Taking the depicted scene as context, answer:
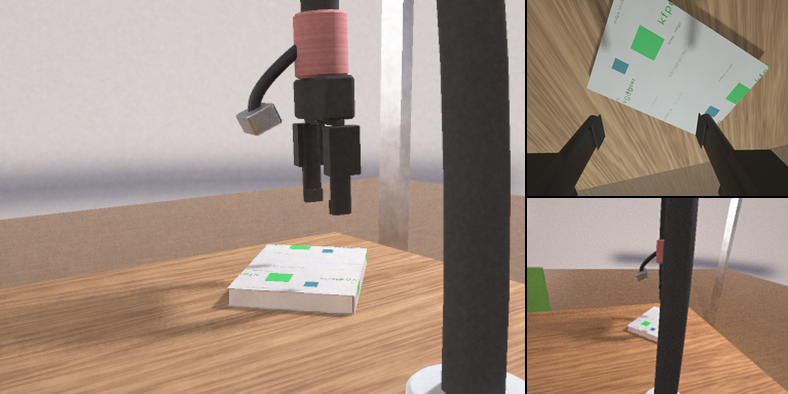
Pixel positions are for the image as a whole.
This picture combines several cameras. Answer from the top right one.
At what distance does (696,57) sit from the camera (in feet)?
0.53

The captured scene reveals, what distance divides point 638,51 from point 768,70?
0.19 m

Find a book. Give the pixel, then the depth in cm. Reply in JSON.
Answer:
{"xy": [670, 64], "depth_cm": 16.4}

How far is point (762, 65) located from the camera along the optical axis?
166 millimetres

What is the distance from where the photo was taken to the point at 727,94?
183mm

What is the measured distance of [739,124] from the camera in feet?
0.76

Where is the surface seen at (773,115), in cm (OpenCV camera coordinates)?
(19.8, 3.0, 22.4)

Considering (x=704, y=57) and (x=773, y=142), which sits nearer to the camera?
(x=704, y=57)

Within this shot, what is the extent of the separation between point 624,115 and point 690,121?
4.29 inches

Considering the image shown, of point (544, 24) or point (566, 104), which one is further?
point (566, 104)

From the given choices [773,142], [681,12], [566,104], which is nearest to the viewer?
[681,12]

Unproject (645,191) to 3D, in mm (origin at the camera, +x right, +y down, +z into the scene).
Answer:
(-135, 1085, 1529)

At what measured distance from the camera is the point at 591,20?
0.16 m

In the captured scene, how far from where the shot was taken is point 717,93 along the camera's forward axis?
182 mm

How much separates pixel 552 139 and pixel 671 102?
234 mm

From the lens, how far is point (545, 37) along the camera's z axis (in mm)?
168

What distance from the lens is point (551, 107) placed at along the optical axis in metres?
0.21

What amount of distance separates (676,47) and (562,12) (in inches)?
5.53
